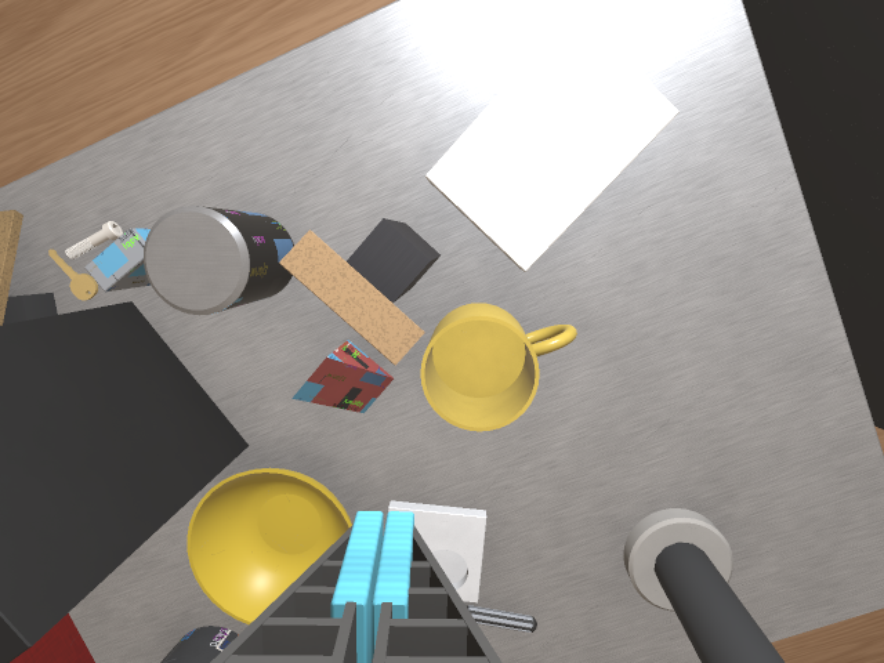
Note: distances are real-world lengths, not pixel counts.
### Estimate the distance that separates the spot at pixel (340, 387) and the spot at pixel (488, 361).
about 12.8 centimeters

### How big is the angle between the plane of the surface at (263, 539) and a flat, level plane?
about 5°

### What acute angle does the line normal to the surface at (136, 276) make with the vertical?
about 90°

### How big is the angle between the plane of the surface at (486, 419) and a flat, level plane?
about 90°

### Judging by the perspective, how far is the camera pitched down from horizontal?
about 80°

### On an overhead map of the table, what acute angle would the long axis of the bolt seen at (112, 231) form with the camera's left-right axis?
about 27°

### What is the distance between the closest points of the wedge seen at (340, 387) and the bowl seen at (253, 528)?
about 6.2 centimeters

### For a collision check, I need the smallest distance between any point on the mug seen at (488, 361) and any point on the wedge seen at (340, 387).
about 3.5 centimeters

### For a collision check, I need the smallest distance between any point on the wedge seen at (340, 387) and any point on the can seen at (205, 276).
about 7.0 centimeters

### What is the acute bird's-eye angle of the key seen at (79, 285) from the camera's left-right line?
about 50°

